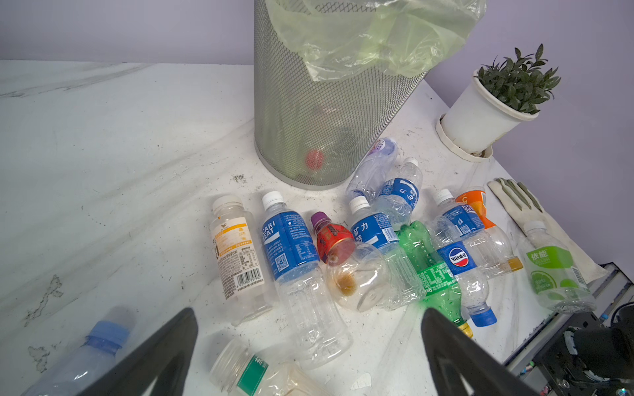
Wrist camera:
Query: If you tore the picture into two strips with a vertical tear separating the green bottle near (441, 285) from the white-capped bottle near (249, 292), which strip would the green bottle near (441, 285) be on, the left or right strip?
Result: right
Query: Suppose each object is pasted where the other one was. Is the green bottle near (441, 285) now to the right or left of the white-capped bottle near (249, 292)?
Result: left
